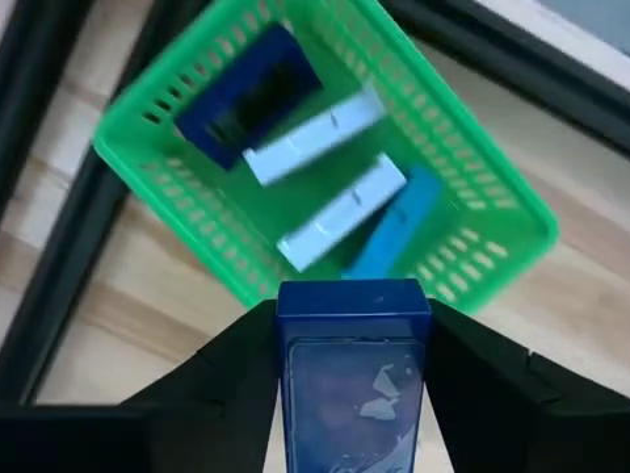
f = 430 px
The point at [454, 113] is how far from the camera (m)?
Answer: 0.157 meters
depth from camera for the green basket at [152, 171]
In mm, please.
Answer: 175 millimeters
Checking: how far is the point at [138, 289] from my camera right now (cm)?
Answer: 22.3 centimeters
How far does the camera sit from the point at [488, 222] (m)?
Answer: 0.196 meters
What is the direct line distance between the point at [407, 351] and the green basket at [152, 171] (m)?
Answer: 0.131 meters
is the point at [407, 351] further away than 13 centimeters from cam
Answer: No
